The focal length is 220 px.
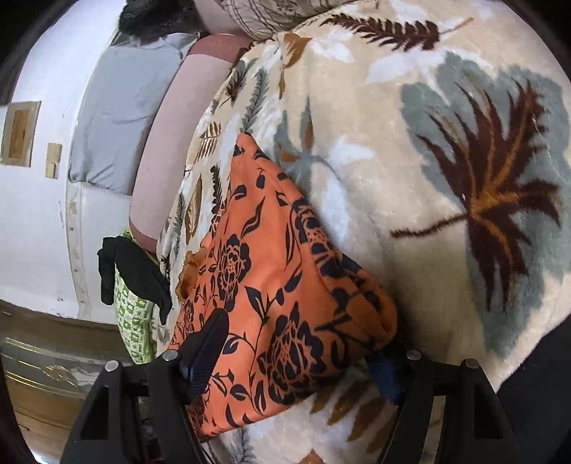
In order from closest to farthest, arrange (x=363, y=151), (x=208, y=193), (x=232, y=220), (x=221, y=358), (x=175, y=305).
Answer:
(x=363, y=151), (x=221, y=358), (x=232, y=220), (x=208, y=193), (x=175, y=305)

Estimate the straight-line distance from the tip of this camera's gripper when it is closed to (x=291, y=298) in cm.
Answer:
0.8

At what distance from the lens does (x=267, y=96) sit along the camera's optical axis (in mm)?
276

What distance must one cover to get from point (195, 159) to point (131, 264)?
1.449 ft

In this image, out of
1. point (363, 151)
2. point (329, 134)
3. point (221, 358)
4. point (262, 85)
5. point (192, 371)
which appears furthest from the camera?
point (262, 85)

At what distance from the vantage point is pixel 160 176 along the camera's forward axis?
0.567 m

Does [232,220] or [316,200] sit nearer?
[316,200]

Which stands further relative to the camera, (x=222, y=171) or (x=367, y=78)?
(x=222, y=171)

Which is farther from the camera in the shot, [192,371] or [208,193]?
[208,193]

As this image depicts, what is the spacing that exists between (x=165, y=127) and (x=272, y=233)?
2.013 ft

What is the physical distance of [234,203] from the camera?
21.8 cm

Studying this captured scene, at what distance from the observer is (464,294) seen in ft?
0.235

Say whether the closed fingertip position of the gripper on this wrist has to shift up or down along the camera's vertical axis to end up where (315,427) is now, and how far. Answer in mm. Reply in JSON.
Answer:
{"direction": "down", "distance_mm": 93}

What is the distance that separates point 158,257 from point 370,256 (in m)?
0.751

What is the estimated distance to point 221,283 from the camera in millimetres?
223

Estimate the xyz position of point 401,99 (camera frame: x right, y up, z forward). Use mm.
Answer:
(70, 95, 100)

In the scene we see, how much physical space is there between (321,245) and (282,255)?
0.037 metres

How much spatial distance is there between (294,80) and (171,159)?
20.18 inches

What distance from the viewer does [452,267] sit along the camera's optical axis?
77 millimetres

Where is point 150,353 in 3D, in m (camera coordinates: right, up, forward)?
(-0.586, -0.433, 0.715)

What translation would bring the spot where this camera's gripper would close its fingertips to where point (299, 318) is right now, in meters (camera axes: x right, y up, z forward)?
(0.005, -0.001, -0.011)

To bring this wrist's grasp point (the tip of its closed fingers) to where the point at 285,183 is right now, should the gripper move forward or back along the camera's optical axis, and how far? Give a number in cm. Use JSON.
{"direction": "forward", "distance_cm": 2.4}

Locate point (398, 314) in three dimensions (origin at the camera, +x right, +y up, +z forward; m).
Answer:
(0.054, -0.031, 0.096)

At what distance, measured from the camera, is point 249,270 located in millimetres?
175

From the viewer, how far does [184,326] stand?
325 mm

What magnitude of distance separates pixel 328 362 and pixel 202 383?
0.059m

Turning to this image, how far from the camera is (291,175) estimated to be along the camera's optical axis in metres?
0.194
